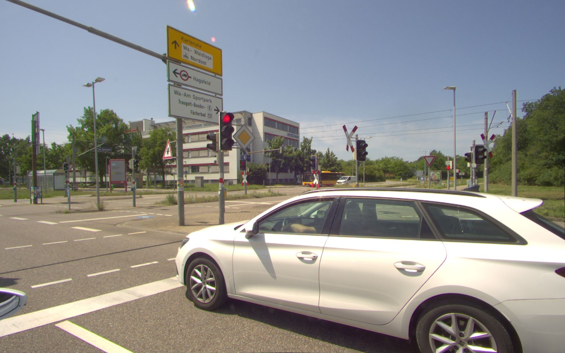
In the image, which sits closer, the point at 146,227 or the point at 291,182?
the point at 146,227

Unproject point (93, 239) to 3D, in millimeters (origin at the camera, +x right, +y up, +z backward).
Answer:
(-5230, -1516, -7971)

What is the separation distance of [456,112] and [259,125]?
155 feet

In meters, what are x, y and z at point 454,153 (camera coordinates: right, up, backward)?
(10.50, 1.69, -17.71)

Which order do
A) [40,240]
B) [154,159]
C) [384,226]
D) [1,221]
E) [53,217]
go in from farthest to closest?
1. [154,159]
2. [53,217]
3. [1,221]
4. [40,240]
5. [384,226]

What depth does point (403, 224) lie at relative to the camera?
3.57 metres

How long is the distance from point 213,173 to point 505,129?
5508 centimetres

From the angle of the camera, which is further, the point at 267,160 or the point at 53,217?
the point at 267,160

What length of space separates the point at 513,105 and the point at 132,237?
914 inches

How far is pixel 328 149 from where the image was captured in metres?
73.8

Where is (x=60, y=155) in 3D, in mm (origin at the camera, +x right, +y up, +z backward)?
(-50529, 5743, -65563)

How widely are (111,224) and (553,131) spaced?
45.7 metres

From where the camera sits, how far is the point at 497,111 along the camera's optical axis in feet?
80.1

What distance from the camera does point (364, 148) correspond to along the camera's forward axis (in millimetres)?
13993

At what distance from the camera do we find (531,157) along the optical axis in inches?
1509

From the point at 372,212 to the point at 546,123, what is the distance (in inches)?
1815

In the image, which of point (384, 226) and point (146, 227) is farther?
point (146, 227)

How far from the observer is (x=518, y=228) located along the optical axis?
7.16 feet

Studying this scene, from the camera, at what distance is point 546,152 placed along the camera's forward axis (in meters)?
35.3

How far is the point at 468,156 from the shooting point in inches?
632

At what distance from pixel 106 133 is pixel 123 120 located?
7.50 metres

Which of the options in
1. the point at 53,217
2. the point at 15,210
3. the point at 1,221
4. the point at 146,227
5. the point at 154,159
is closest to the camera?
the point at 146,227

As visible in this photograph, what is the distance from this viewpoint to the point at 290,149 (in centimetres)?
5817
